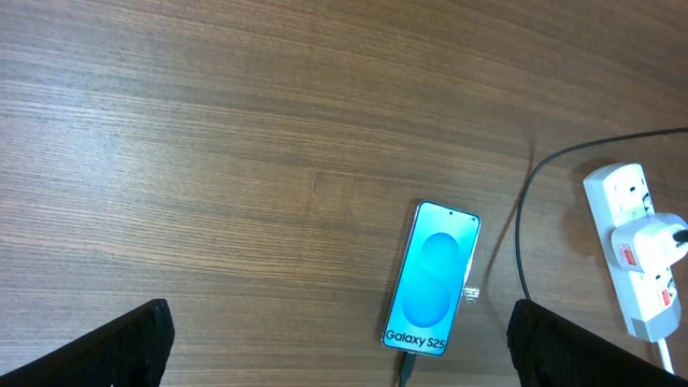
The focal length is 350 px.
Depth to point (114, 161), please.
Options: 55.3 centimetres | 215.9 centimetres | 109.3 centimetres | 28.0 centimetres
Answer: 28.0 centimetres
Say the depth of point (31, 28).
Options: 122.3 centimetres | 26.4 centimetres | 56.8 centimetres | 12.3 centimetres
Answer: 26.4 centimetres
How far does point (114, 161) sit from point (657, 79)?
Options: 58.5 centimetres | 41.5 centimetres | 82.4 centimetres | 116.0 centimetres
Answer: 58.5 centimetres
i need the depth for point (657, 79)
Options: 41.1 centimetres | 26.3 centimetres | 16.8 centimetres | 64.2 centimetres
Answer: 41.1 centimetres
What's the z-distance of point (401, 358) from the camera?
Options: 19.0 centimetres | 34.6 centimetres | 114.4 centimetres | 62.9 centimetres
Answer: 34.6 centimetres
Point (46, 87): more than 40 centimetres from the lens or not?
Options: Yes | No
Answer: No
